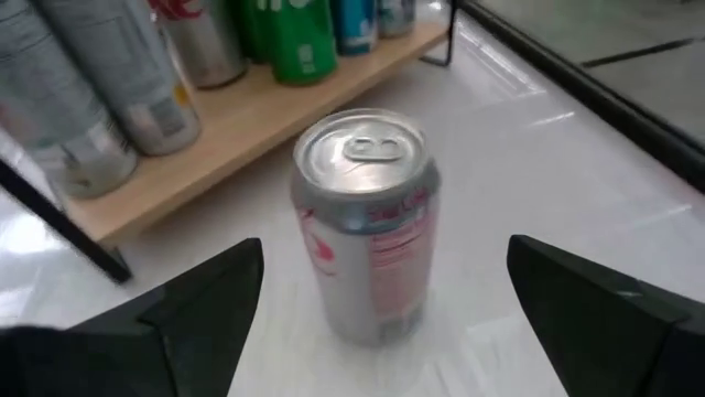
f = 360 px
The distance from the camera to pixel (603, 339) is 7.3 cm.
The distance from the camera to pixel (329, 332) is 22.3 cm.
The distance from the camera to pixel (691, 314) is 6.4 cm.
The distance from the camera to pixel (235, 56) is 34.9 cm.
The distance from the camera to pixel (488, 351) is 20.6 cm.
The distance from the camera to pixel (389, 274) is 16.4 cm.
